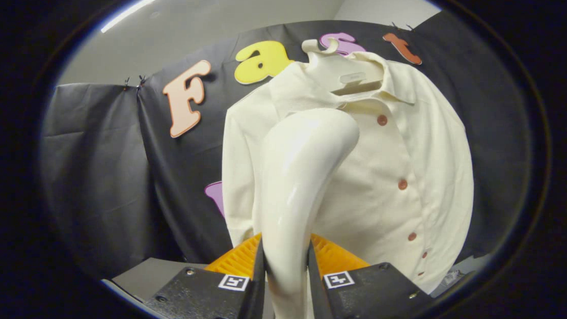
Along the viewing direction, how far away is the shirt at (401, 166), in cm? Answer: 17.8 centimeters.
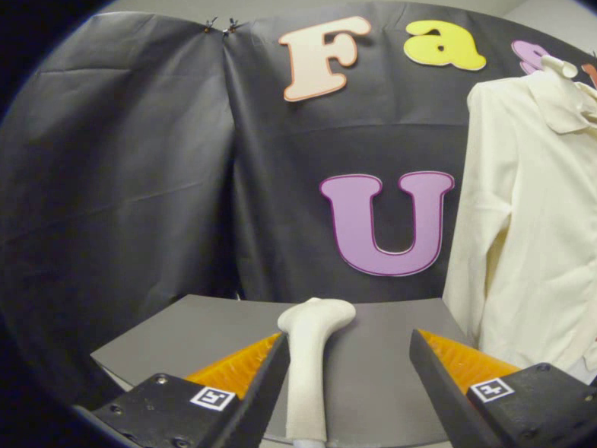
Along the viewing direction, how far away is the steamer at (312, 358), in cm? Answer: 22.2 centimeters.
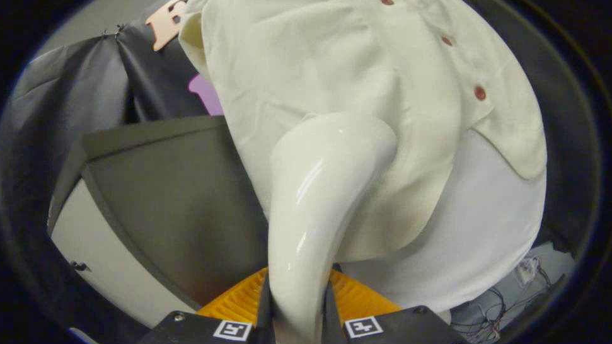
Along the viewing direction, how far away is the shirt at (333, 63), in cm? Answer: 14.9 centimeters.
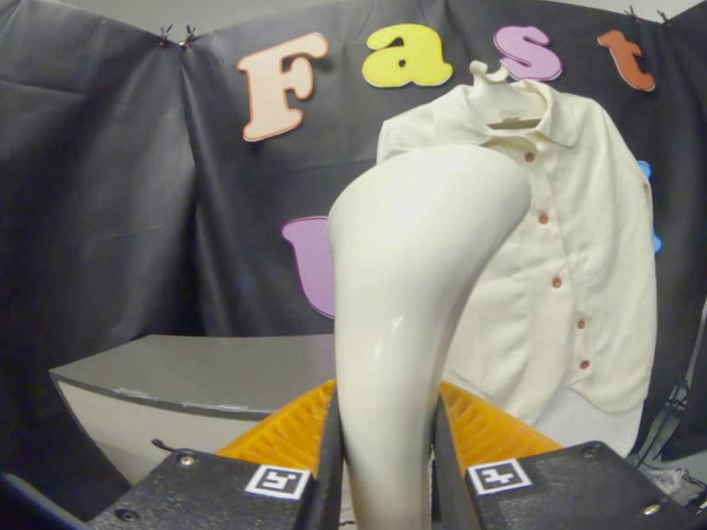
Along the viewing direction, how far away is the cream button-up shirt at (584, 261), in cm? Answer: 42.4 centimeters.
